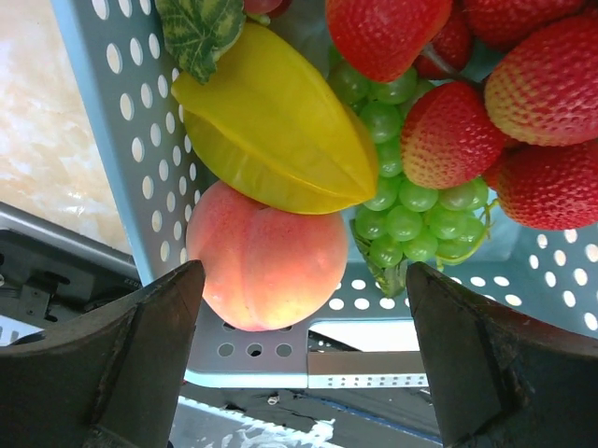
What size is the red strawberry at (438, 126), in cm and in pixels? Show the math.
Actual size ≈ 3.5 cm
Opposite edges: (421, 98), (469, 179)
Size in the image = √((469 - 421)² + (179 - 98)²) = 94 px
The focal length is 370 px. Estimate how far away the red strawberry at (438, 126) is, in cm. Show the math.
Distance from the camera = focal length × actual size / size in the image = 370 × 3.5 / 94 = 13.8 cm
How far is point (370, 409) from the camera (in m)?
0.329
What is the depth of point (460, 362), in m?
0.099
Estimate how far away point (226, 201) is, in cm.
15.7
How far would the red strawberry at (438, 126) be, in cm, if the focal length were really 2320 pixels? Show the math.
Distance from the camera = focal length × actual size / size in the image = 2320 × 3.5 / 94 = 86.4 cm
